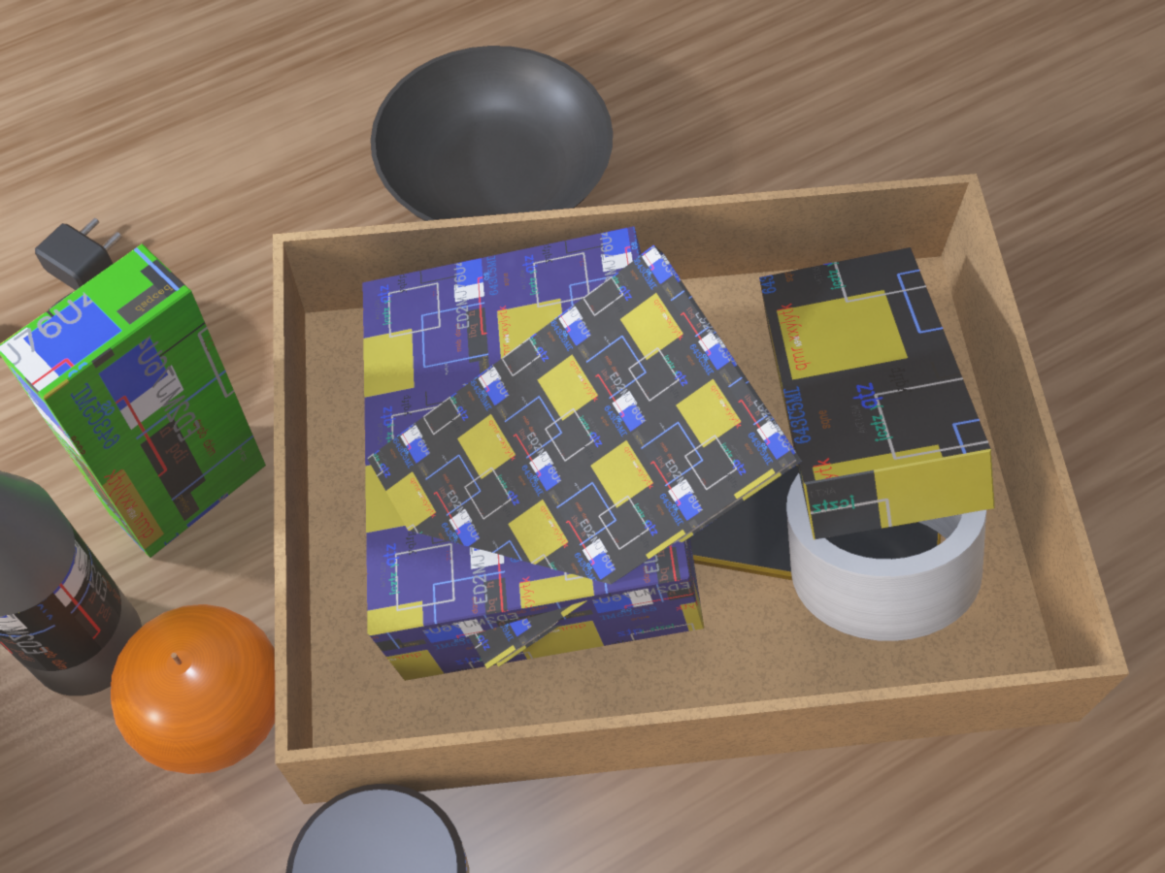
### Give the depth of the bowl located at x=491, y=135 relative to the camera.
Roughly 35.9 in from the viewpoint.

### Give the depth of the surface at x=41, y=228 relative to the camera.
Roughly 34.7 in from the viewpoint.

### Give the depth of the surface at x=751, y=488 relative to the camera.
Roughly 25.2 in from the viewpoint.

